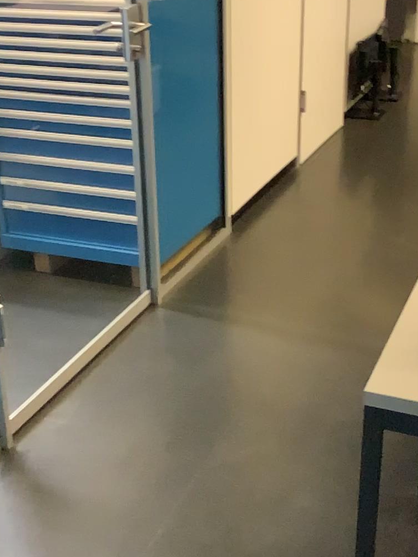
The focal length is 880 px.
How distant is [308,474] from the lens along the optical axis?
2.41m

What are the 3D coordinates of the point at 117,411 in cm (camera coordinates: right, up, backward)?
(-28, -41, -270)

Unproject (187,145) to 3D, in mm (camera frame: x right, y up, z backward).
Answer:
(-86, 553, -3672)

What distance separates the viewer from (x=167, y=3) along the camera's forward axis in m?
3.24

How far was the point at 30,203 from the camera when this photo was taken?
3.58 metres

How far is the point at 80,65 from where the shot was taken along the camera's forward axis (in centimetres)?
326

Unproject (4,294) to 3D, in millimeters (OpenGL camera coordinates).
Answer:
(-798, -64, -3455)

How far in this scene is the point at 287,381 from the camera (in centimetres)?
284

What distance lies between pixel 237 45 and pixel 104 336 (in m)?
1.60

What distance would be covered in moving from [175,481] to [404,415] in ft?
3.74

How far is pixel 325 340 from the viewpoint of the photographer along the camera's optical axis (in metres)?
3.08

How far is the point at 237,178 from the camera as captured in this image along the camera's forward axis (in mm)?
4207

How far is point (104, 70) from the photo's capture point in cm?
323

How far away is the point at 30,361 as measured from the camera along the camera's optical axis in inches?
117
